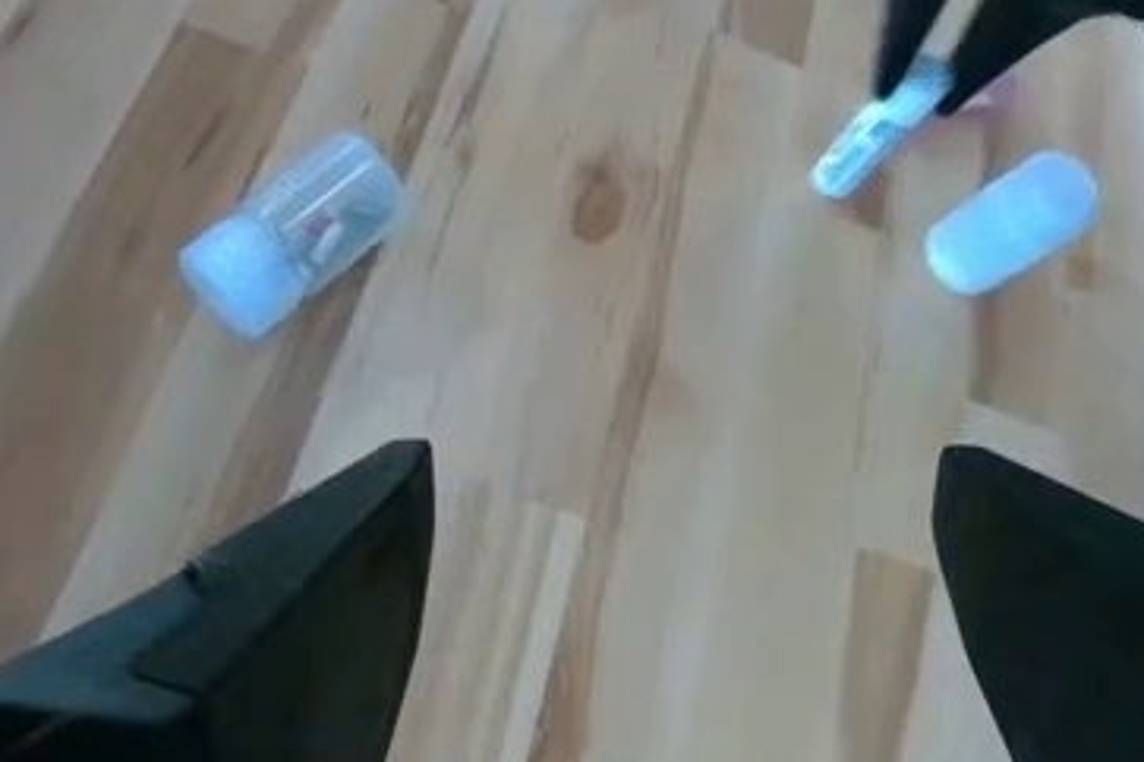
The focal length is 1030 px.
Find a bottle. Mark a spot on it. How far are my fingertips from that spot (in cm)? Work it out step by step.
Where the fingertips would meet: at (706, 496), depth ≈ 11.0 cm
Bottle: at (323, 215), depth ≈ 30.0 cm
Forward = object depth - fingertip depth = 30.0 - 11.0 = 19.0 cm
Right of the fingertips ≈ -9.5 cm
Down from the fingertips ≈ -4.9 cm
Straight-line distance = sqrt(forward^2 + right^2 + down^2) = sqrt(19.0^2 + (-9.5)^2 + (-4.9)^2) = 21.8 cm
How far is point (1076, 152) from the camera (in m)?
0.460
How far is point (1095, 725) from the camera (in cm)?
7.9
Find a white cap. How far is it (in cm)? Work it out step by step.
Position in the image: (244, 275)
Edge pixels: (204, 234), (284, 314)
Size in the image = sqrt((284 - 204)^2 + (314 - 234)^2) = 113 px
Real size ≈ 3.1 cm
Depth = focal length * real size / size in the image = 1030 * 3.1 / 113 = 28.3 cm
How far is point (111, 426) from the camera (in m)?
0.285
